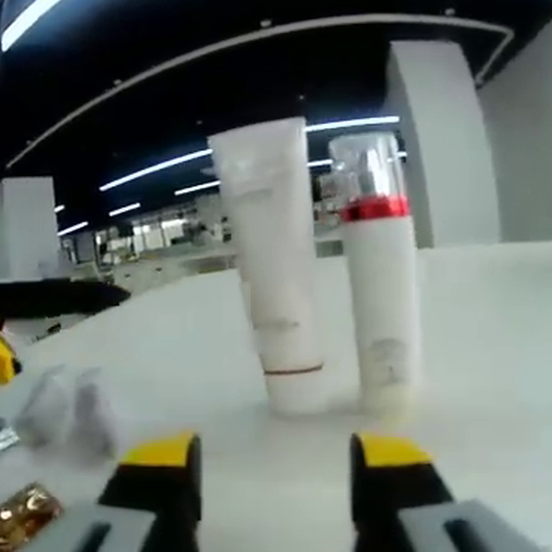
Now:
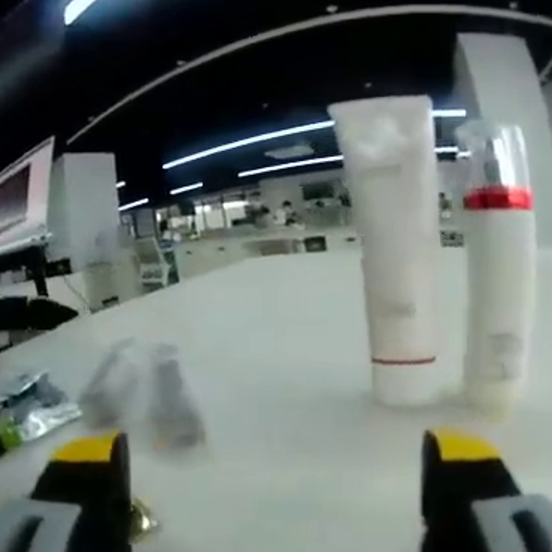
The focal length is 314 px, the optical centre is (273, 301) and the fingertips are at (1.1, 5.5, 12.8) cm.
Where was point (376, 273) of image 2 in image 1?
[256, 291]
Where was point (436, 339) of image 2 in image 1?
[322, 348]
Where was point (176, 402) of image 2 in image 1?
[93, 423]
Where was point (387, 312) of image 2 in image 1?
[269, 327]
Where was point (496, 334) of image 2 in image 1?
[379, 340]
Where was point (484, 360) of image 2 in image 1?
[370, 366]
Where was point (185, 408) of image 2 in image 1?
[102, 429]
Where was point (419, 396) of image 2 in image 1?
[313, 404]
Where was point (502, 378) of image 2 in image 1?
[391, 381]
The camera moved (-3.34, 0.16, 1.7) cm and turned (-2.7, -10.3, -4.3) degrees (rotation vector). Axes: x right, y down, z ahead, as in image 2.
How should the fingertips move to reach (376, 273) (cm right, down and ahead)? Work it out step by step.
Match in image 1: (256, 291)
Lens distortion: too large to triangulate
Depth ~ 16.7 cm
Right of the camera ~ 5.7 cm
Down from the camera ~ -1.5 cm
From the fingertips = (right, down, depth) - fingertips = (5.7, -1.5, 16.7) - (1.1, 5.5, 12.8) = (4.6, -7.0, 3.9) cm
Would closing now pinch that exact spot? no
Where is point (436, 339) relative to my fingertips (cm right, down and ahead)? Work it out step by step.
Match in image 1: (322, 348)
Lens distortion: too large to triangulate
Depth ~ 16.8 cm
Right of the camera ~ 9.7 cm
Down from the camera ~ 2.3 cm
From the fingertips = (right, down, depth) - fingertips = (9.7, 2.3, 16.8) - (1.1, 5.5, 12.8) = (8.6, -3.2, 4.0) cm
Would closing now pinch that exact spot? no
